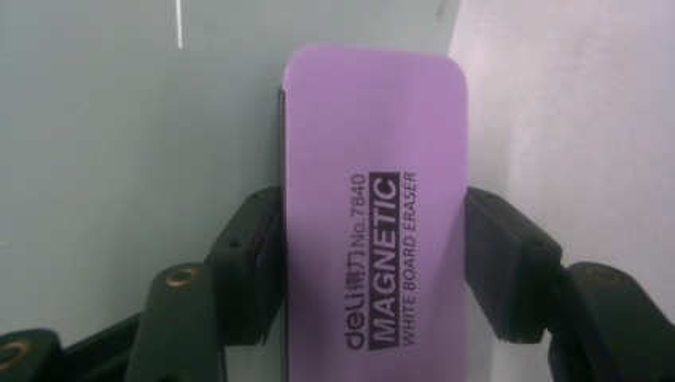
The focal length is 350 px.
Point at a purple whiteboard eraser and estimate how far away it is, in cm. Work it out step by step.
Pixel: (376, 101)
Edges: (285, 214), (462, 214)
Span in the image = 462 − 285 = 177 px
True span ≈ 4.2 cm
Depth = focal length × true span ÷ span in the image = 350 × 4.2 ÷ 177 = 8.3 cm
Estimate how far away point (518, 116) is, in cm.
15.8
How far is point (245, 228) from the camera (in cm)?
7.2
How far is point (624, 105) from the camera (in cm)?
14.5
